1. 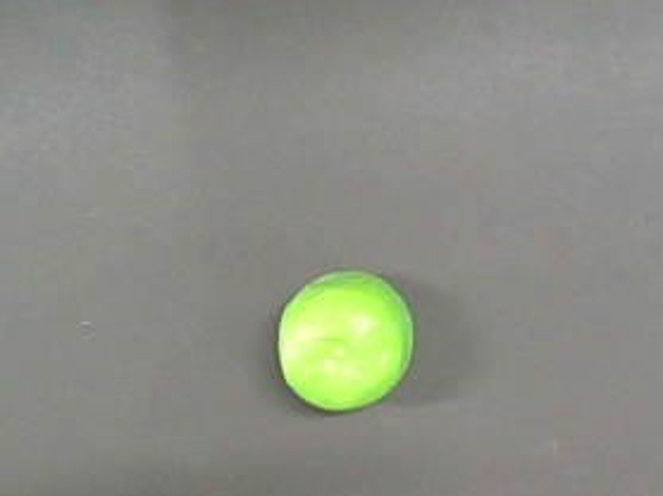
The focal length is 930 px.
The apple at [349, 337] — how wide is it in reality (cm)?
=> 7.4
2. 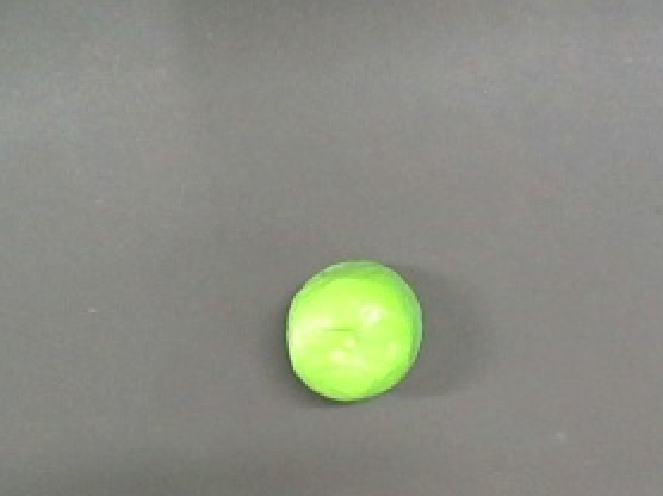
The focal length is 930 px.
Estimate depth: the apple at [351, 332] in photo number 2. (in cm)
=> 48.6
